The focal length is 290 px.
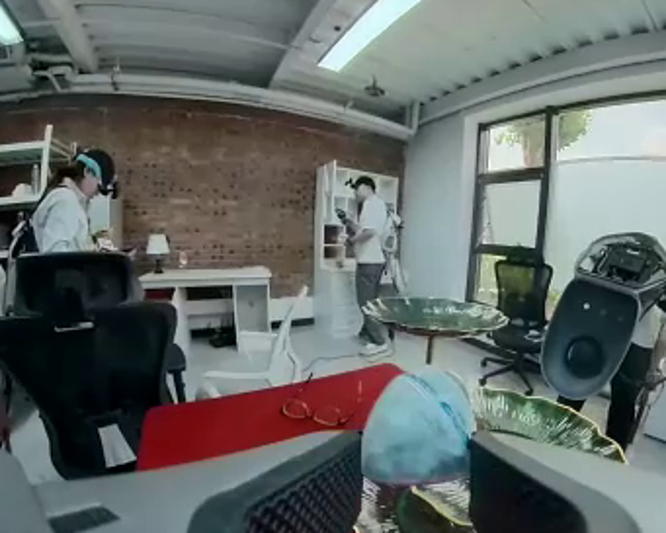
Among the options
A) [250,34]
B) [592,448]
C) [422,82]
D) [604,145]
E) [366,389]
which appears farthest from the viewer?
[422,82]

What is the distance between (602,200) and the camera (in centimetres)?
187.3

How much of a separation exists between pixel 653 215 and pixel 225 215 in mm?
4178

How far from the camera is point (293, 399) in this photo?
63.8cm

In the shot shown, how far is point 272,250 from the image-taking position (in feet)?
12.00

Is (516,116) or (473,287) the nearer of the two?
(516,116)

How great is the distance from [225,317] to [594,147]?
13.869 ft

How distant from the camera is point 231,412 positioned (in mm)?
586

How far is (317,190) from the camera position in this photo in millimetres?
3686

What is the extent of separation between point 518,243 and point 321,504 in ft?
11.06

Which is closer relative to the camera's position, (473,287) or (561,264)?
(561,264)

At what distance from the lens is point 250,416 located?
574 mm

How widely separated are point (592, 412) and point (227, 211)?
3.99 metres

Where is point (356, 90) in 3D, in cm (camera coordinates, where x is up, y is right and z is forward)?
(219.2, 19.6, 345.6)

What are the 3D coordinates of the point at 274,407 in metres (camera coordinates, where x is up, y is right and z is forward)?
(-0.295, -0.136, 0.608)

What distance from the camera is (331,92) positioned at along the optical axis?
358.7 centimetres

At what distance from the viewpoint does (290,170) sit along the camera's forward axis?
362.7 cm

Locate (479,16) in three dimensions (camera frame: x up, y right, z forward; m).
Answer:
(1.987, 0.981, 1.728)

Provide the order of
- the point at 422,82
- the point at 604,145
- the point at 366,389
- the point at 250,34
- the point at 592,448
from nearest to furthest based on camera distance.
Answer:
the point at 592,448
the point at 366,389
the point at 604,145
the point at 250,34
the point at 422,82

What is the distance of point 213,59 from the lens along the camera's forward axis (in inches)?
112.85

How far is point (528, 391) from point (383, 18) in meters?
2.83

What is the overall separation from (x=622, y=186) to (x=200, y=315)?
4.39 m
